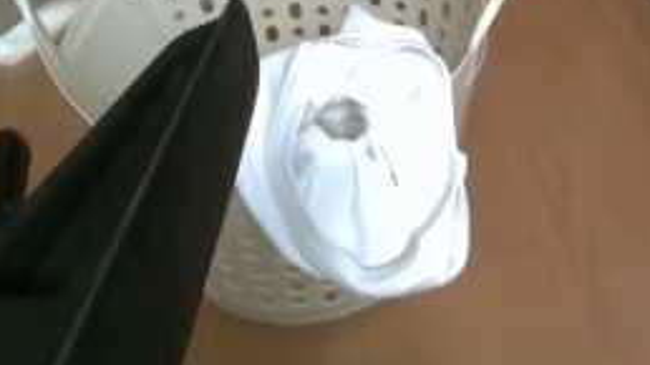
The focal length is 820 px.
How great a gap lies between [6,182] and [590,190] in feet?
2.396

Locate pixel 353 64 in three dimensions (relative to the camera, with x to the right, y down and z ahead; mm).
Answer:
(24, -96, 664)

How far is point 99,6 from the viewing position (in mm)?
882

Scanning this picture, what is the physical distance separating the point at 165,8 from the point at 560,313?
57.0 centimetres

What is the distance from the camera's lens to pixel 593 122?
110.8cm

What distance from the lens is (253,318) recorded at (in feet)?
3.095

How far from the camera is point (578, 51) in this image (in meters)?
1.206

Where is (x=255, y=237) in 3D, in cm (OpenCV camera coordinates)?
(-5.8, 4.7, 76.2)

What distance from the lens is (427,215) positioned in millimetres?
651

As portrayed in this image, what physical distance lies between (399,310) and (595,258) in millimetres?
246

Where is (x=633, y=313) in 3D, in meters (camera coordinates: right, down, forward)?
(0.354, 0.154, 0.918)

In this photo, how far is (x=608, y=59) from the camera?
1187 mm

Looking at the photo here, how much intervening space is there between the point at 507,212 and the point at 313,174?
0.447m

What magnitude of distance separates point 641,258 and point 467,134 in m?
0.286

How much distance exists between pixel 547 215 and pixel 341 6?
0.368 meters

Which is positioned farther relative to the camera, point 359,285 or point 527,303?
point 527,303

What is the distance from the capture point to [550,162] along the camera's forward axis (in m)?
1.069

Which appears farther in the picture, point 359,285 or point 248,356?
point 248,356

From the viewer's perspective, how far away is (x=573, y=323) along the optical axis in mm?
921

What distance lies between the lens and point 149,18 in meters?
0.952
